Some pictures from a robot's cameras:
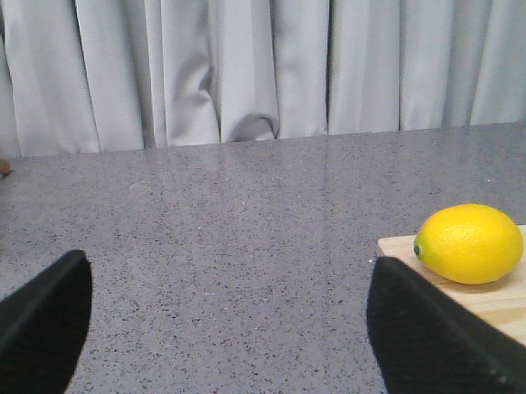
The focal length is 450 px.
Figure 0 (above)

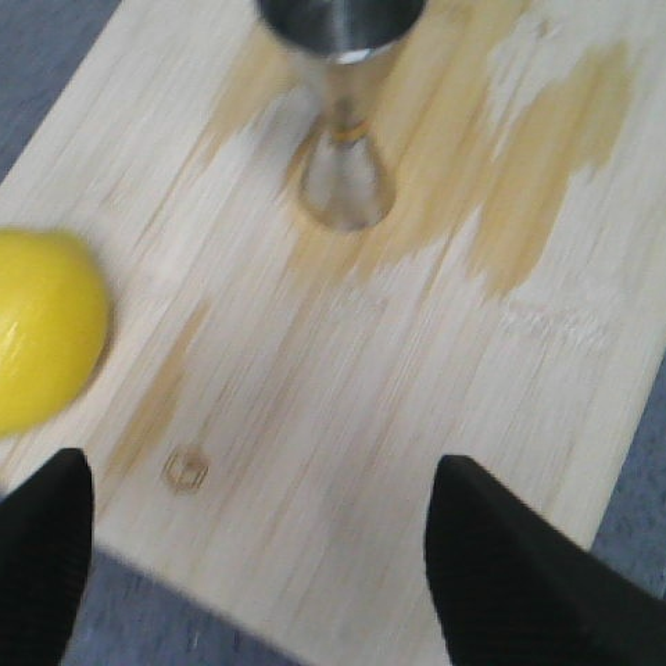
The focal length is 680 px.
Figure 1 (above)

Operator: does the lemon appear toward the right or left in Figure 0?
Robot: right
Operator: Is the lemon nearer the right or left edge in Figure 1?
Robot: left
